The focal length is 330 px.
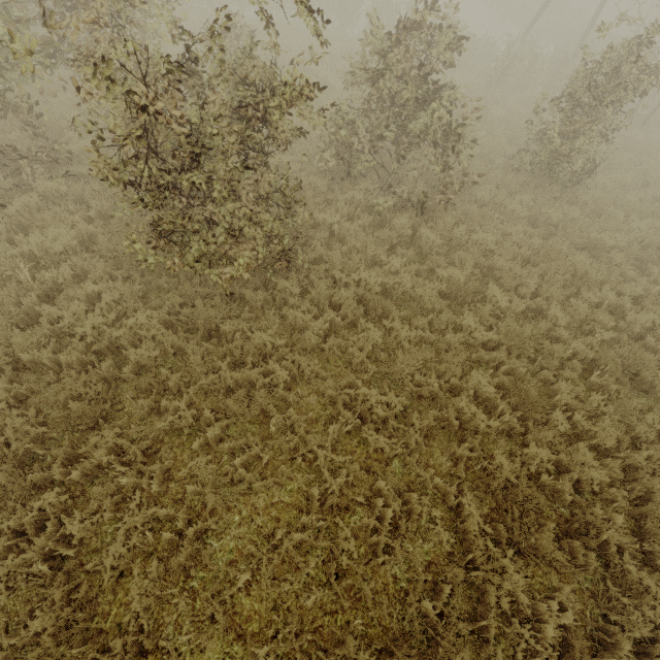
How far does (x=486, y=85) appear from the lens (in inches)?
606

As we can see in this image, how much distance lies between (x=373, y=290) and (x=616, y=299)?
18.8 ft

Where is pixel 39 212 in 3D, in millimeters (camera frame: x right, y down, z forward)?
(-5907, -2382, 6715)

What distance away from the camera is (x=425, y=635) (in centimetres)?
383

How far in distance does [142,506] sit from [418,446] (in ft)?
12.8

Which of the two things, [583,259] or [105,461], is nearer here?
[105,461]

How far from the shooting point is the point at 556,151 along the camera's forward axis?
27.1ft

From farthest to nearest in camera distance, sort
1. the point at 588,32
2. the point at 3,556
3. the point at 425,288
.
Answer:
the point at 588,32, the point at 425,288, the point at 3,556

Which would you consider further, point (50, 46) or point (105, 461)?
point (50, 46)

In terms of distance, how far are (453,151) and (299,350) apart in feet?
16.7

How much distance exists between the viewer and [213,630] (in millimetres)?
3621

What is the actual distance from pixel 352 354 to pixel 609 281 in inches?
269

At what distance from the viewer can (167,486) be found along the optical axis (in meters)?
4.38

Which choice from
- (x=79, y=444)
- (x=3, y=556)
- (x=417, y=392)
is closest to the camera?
(x=3, y=556)

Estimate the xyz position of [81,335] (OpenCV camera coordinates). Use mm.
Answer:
(-4137, 95, 5504)

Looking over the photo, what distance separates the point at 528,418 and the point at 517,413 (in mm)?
243

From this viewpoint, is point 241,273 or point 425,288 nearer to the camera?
point 241,273

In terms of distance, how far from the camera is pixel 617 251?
8242 mm

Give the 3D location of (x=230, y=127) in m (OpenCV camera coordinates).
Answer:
(-1.13, -2.30, 3.74)

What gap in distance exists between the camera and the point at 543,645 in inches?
147

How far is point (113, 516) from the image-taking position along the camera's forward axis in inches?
161

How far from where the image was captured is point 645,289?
25.8ft

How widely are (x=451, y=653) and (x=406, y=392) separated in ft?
10.0
